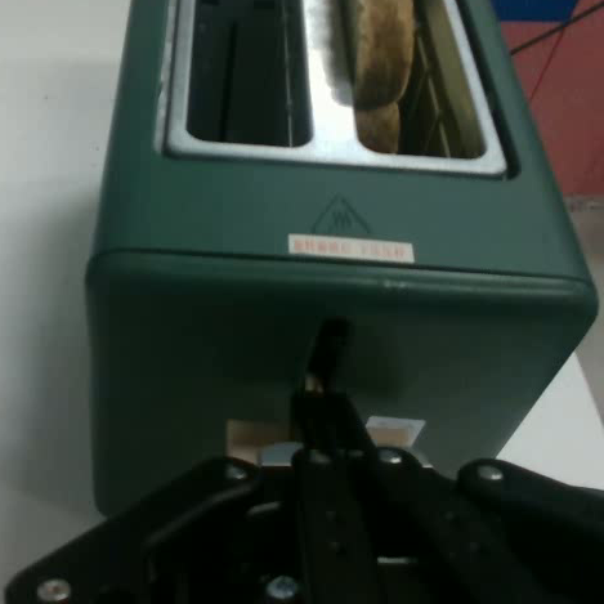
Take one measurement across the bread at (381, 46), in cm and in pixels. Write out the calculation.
Actual size ≈ 1.9 cm
Opposite edges: (349, 47), (414, 45)
Size in pixels = √((414 - 349)² + (47 - 45)²) = 65 px
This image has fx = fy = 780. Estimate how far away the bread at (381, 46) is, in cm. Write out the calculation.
Distance from the camera = focal length · actual size / size in pixels = 780 · 1.9 / 65 = 22.8 cm
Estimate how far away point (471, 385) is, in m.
0.211
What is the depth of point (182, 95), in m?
0.225
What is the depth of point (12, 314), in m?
0.376
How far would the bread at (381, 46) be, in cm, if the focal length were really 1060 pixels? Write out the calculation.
Distance from the camera = focal length · actual size / size in pixels = 1060 · 1.9 / 65 = 31.0 cm
